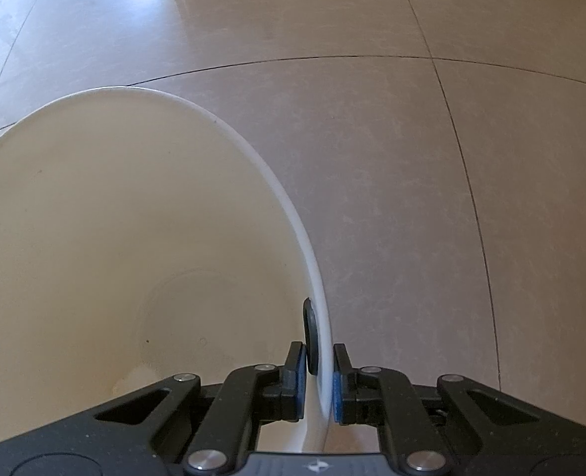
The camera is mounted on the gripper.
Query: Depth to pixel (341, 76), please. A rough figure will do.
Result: Approx. 44 cm
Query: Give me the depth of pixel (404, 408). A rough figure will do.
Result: Approx. 7 cm
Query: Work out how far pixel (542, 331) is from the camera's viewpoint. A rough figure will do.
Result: Approx. 35 cm
